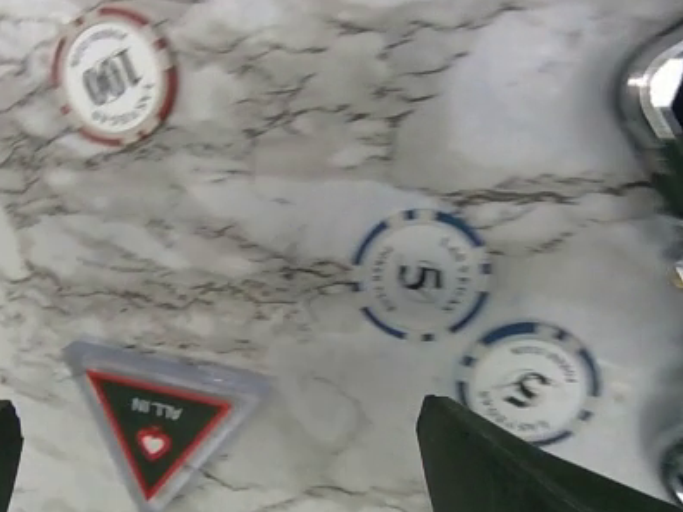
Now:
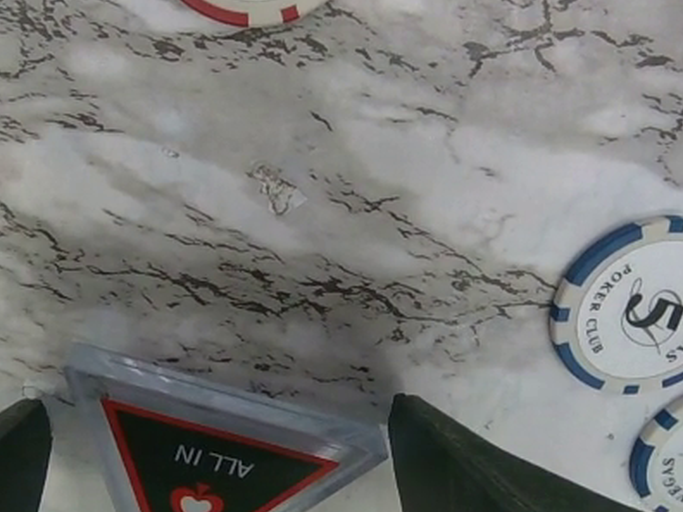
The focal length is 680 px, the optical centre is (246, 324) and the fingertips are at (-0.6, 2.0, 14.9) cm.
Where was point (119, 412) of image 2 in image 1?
[97, 379]
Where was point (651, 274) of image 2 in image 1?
[407, 251]
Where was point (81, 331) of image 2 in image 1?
[78, 333]
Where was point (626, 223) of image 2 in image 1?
[382, 219]
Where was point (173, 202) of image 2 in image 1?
[111, 248]
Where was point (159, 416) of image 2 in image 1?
[118, 378]
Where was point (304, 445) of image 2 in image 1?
[209, 392]
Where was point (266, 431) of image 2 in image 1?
[184, 384]
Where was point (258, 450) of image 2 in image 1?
[181, 398]
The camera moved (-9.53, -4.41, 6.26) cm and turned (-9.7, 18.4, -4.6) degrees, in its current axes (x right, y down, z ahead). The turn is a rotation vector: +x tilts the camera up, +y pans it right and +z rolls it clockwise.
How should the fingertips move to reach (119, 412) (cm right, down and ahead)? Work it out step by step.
Match in image 1: (97, 379)
Lens distortion: small
With the camera's turn undone = (97, 379) rotated by (9.7, -18.4, 4.6) degrees = (-159, 239)
Parallax in x = -159 - 119 = -278 px
Pixels from centre = -159 - 246 = -405 px
Depth = (focal length · move right - pixels from centre · move ahead) / parallax = (680 · (-9.53) - (-405) · 6.26) / (-278) = (-6480.4 - (-2535.3)) / (-278) = -3945.1 / (-278) = 14.2 cm
Right of the camera = (x - centre x) · depth / focal length = (119 - 246) · 14.2 / 680 = -2.7 cm
Down from the camera = (y - centre y) · depth / focal length = (412 - 324) · 14.2 / 680 = 1.8 cm
From the fingertips = (right, down, depth) - fingertips = (-2.7, 1.8, 14.2) - (-0.6, 2.0, 14.9) = (-2.1, -0.2, -0.7) cm
Would closing now pinch that exact spot? maybe
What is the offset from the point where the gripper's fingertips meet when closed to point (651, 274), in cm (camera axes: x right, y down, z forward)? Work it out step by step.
Match in image 1: (407, 251)
Lens distortion: small
With the camera's turn undone = (407, 251) rotated by (9.7, -18.4, 4.6) degrees = (197, 138)
Parallax in x = 197 - 651 = -454 px
Pixels from centre = 197 - 246 = -49 px
Depth = (focal length · move right - pixels from centre · move ahead) / parallax = (680 · (-9.53) - (-49) · 6.26) / (-454) = (-6480.4 - (-306.74)) / (-454) = -6173.66 / (-454) = 13.6 cm
Right of the camera = (x - centre x) · depth / focal length = (651 - 246) · 13.6 / 680 = 8.1 cm
Down from the camera = (y - centre y) · depth / focal length = (274 - 324) · 13.6 / 680 = -1.0 cm
From the fingertips = (right, down, depth) - fingertips = (8.1, -1.0, 13.6) - (-0.6, 2.0, 14.9) = (8.7, -3.0, -1.3) cm
Would closing now pinch that exact spot? no
